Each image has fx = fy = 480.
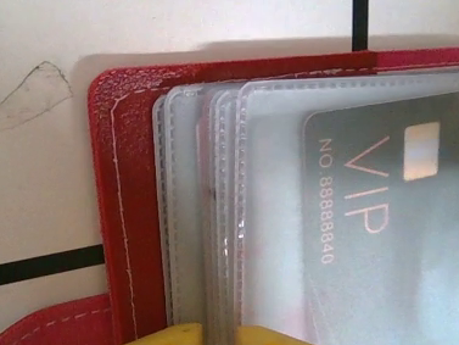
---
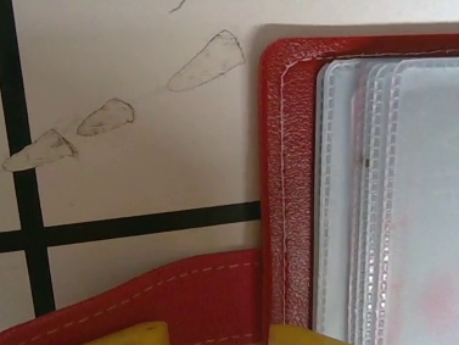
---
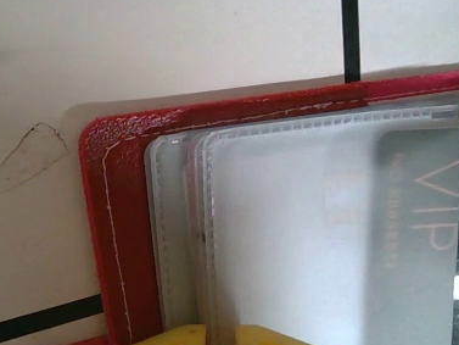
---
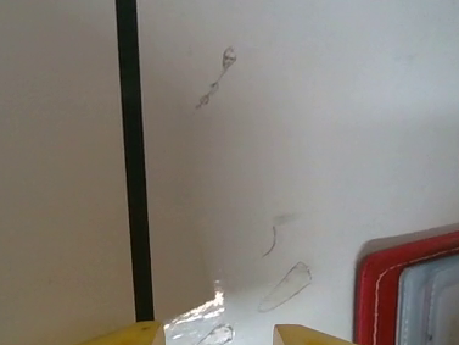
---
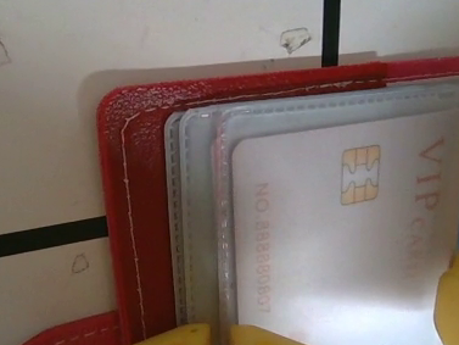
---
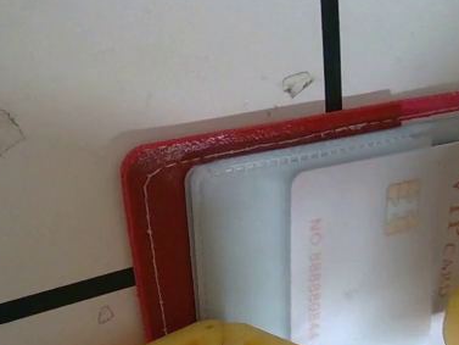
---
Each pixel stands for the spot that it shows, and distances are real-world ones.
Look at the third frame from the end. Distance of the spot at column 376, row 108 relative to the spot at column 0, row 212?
8.5 centimetres
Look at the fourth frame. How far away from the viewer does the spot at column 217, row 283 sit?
10.6 centimetres
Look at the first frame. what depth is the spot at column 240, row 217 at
8.6 centimetres
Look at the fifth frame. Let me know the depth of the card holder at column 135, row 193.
8.1 centimetres
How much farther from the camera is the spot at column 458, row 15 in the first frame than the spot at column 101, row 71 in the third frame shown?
2.8 centimetres
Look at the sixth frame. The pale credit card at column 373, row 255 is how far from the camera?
10.1 centimetres
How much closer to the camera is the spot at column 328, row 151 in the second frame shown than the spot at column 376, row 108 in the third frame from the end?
2.4 centimetres
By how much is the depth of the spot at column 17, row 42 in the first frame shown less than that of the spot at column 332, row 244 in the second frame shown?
2.2 centimetres
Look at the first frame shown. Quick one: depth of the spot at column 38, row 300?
8.6 centimetres
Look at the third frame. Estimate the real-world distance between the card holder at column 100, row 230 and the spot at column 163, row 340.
2.2 centimetres
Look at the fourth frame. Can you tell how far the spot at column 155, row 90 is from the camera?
9.2 centimetres
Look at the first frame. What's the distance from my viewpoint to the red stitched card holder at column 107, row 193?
8.2 centimetres
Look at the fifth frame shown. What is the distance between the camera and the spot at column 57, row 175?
7.8 centimetres
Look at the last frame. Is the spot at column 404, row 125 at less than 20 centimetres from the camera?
yes
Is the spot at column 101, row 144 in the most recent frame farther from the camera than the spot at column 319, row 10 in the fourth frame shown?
no
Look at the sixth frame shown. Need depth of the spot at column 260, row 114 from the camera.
9.1 centimetres
